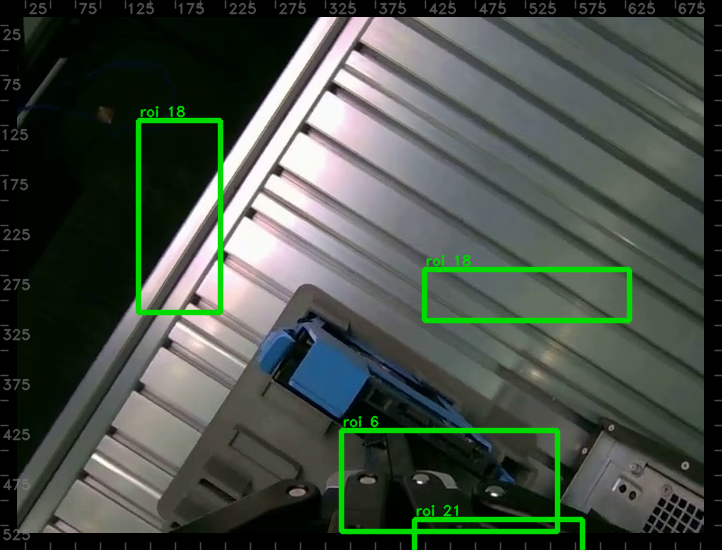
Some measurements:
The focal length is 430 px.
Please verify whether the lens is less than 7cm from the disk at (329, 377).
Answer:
no
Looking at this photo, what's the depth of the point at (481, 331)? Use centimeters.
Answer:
33.3cm
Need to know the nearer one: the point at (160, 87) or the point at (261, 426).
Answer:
the point at (261, 426)
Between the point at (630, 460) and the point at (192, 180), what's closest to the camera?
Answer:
the point at (630, 460)
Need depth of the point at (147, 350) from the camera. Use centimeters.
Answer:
32.5cm
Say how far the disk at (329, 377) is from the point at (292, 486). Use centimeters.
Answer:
6.8cm
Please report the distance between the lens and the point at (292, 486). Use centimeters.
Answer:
10.4cm
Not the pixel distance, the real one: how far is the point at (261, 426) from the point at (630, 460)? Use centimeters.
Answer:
26.9cm
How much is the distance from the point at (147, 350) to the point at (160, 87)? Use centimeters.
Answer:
108.1cm
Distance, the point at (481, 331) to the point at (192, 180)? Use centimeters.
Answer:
102.5cm
